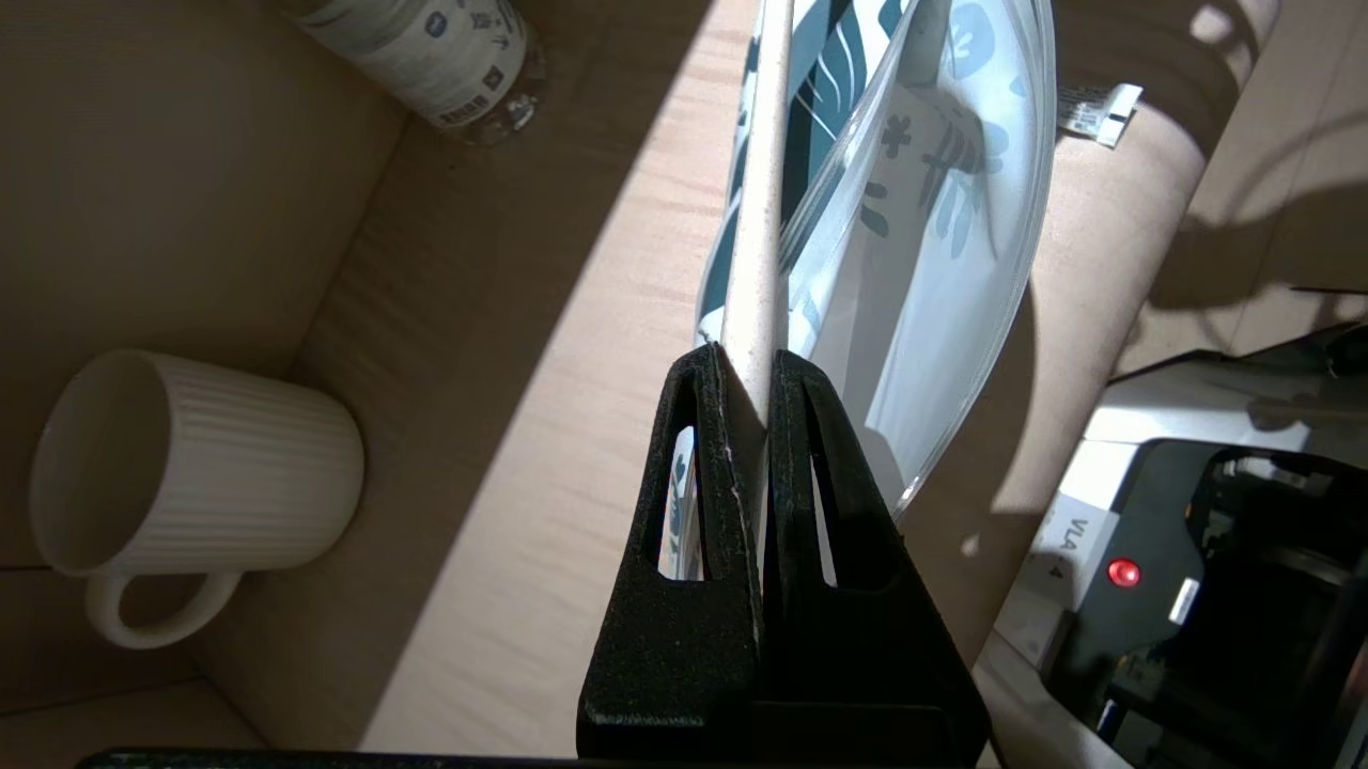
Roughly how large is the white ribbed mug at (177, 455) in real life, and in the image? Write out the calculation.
Real size: about 10.6 cm
Edges: (114, 351), (249, 572)
Size in pixels = sqrt((249 - 114)^2 + (572 - 351)^2) = 259 px
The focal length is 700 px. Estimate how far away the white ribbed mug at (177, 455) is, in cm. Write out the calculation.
Depth = focal length * real size / size in pixels = 700 * 10.6 / 259 = 28.6 cm
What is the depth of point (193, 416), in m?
0.265
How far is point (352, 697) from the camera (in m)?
0.311
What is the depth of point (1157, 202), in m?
0.240
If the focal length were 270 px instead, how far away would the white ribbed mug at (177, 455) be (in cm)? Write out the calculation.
Depth = focal length * real size / size in pixels = 270 * 10.6 / 259 = 11.1 cm
